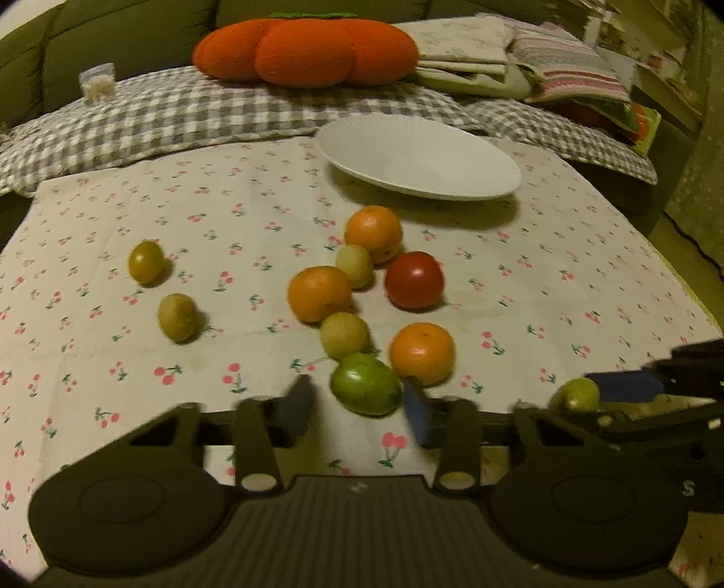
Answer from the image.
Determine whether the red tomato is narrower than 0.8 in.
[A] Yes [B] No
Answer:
B
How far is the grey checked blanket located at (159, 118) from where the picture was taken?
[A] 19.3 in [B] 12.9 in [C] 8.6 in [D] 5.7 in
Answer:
B
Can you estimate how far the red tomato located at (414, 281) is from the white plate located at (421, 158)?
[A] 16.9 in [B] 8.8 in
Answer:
B
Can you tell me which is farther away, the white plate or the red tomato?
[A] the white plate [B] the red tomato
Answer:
A
